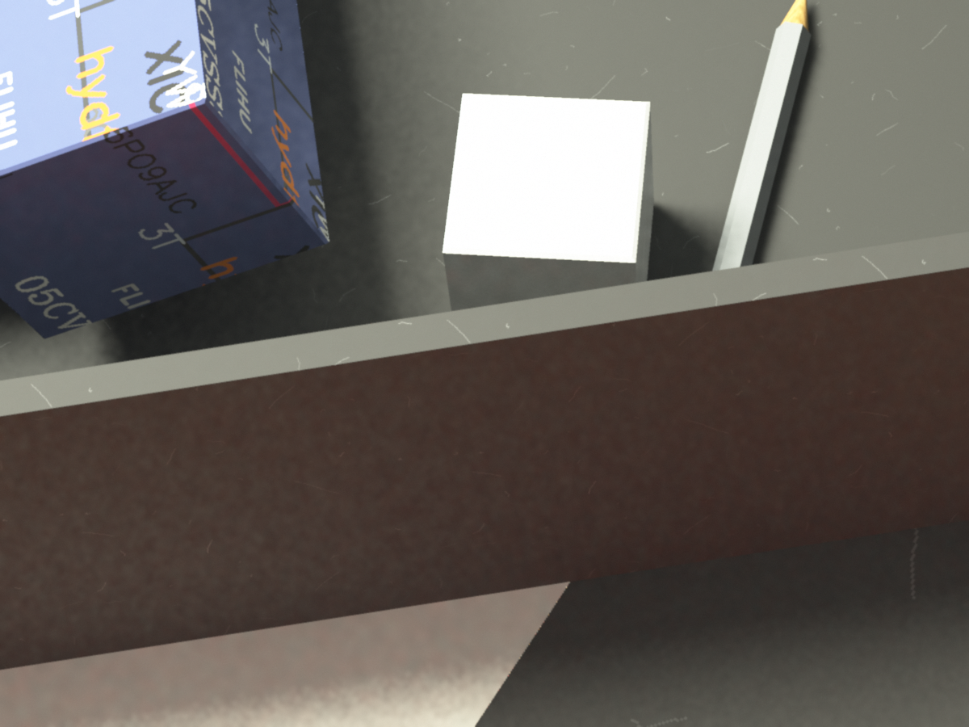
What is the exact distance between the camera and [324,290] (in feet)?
2.707

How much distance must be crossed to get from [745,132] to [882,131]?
0.117 ft

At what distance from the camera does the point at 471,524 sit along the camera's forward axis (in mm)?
749

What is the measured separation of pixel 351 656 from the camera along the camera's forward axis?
0.776 m

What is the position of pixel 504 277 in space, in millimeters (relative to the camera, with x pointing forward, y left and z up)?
(781, -5, 21)

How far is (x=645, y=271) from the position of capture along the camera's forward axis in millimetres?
812

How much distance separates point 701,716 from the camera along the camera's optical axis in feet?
2.501

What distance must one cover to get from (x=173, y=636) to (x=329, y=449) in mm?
93

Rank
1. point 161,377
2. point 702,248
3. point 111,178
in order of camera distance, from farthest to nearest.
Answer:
point 702,248, point 111,178, point 161,377

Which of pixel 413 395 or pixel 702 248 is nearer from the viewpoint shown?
pixel 413 395

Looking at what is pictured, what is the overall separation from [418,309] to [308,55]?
0.087 m

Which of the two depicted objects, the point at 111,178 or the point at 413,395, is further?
the point at 111,178

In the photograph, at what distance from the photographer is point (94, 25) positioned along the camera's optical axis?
2.428 ft

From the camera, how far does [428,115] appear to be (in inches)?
33.48

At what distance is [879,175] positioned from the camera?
32.73 inches

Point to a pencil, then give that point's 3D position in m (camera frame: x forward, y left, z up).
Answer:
(765, 140), at (0.829, -0.073, 0.058)

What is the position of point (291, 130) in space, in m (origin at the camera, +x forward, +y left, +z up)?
(0.774, 0.047, 0.056)
